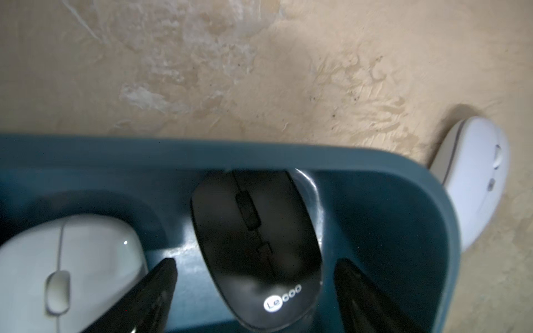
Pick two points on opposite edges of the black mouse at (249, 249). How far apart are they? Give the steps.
Physical size ≈ 5.4 cm
Edges: (207, 265), (313, 227)
Apparent size = sqrt((313 - 207)^2 + (265 - 227)^2) = 113 px
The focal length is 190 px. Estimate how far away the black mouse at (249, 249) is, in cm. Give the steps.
Distance from the camera = focal length * physical size / apparent size = 190 * 5.4 / 113 = 9.1 cm
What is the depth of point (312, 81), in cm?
10.3
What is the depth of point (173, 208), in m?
0.098
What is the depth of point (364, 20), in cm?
10.2
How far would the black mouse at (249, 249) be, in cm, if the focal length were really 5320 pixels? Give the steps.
Distance from the camera = focal length * physical size / apparent size = 5320 * 5.4 / 113 = 254.2 cm
